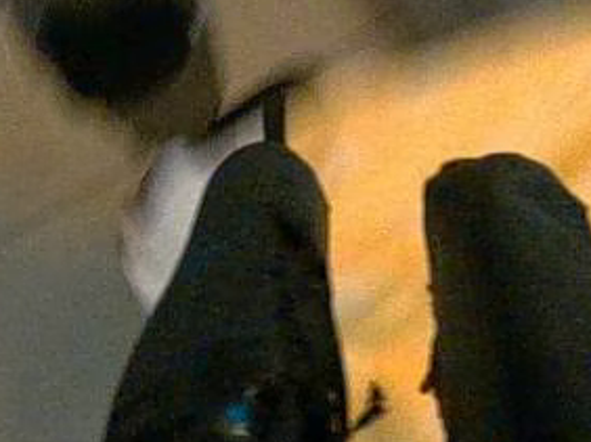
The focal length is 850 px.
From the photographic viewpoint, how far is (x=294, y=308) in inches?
2.84

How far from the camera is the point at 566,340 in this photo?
68mm

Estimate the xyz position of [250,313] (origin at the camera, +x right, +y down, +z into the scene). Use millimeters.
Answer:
(-4, 7, 70)

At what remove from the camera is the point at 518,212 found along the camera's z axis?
0.268 feet

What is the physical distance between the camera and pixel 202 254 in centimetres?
7.8

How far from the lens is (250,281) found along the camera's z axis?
0.241 feet

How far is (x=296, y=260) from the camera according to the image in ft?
0.256

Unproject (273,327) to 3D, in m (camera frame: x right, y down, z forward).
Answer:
(-0.002, 0.008, 0.069)

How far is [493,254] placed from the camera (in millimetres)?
77

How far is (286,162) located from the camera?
0.095 metres

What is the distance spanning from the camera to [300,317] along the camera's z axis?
72 millimetres
